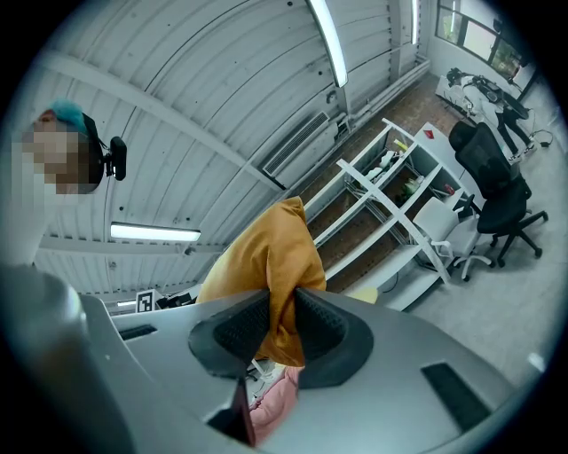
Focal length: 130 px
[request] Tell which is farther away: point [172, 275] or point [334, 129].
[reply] point [172, 275]
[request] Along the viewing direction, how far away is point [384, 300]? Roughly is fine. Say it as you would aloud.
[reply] five feet
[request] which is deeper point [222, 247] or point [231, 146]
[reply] point [222, 247]
